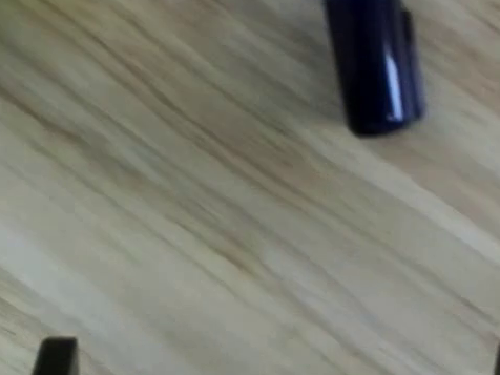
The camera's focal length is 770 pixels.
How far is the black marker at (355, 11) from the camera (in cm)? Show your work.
Actual size ≈ 1.7 cm
Edge pixels: (327, 17), (401, 3)
Size in pixels = √((401 - 327)² + (17 - 3)²) = 75 px
Depth = focal length × actual size / size in pixels = 770 × 1.7 / 75 = 17.5 cm
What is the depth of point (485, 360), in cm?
21.8
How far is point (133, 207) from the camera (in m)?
0.236
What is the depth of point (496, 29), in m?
0.188
